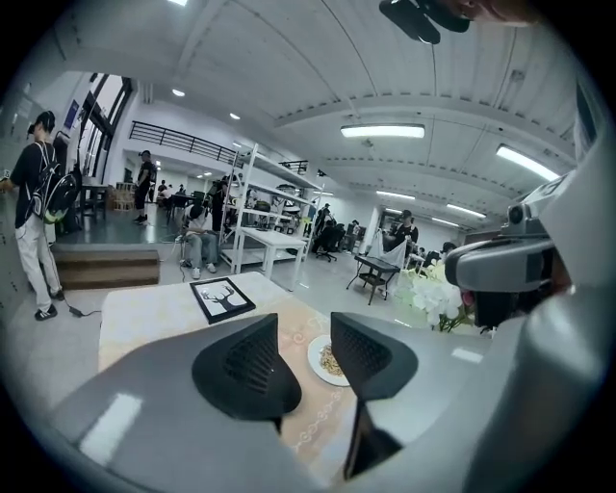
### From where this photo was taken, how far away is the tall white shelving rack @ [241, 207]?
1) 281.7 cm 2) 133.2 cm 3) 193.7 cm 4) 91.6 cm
3)

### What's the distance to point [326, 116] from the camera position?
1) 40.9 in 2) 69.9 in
2)

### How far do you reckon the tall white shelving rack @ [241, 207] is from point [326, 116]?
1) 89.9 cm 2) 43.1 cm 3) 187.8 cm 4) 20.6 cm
3)

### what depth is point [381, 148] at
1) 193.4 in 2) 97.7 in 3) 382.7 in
2)

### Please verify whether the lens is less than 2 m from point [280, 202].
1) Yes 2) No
2)

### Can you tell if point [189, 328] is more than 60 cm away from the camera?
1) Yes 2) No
2)

